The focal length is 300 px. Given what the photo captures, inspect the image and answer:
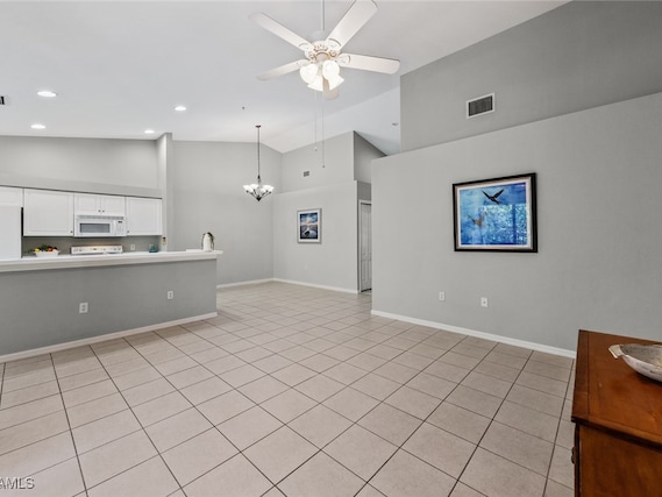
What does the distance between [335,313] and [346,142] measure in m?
4.30

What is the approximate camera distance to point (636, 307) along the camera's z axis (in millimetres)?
2866

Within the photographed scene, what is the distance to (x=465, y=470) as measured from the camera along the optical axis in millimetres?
1691

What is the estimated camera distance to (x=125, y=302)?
154 inches

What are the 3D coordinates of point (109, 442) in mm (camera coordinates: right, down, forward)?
(-1408, 1237, 1870)

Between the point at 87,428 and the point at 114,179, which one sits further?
the point at 114,179

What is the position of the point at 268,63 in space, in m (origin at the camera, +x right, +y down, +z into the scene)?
(-0.84, -2.44, 3.93)

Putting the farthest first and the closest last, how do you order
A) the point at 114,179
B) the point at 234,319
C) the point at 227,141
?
the point at 227,141 > the point at 114,179 > the point at 234,319

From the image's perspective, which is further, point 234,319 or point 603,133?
point 234,319

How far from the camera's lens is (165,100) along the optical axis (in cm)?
460

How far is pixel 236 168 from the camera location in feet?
25.9

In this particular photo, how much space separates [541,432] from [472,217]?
2.48 meters

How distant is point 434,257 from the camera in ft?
13.9

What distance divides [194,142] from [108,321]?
491cm

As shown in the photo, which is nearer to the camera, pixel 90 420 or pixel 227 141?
pixel 90 420

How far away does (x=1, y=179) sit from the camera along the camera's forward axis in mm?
4678

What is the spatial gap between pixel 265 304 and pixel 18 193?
449 cm

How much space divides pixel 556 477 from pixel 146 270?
463 centimetres

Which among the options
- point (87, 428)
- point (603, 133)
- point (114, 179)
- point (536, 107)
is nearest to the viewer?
point (87, 428)

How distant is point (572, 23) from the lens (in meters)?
3.29

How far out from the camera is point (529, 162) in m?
3.42

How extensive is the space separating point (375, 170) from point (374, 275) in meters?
1.72

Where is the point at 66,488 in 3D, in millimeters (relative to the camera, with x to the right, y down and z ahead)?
(-1377, 1248, 1526)
